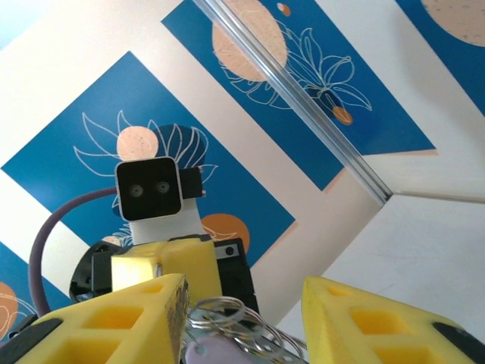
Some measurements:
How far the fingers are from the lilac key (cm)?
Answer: 7.9 centimeters
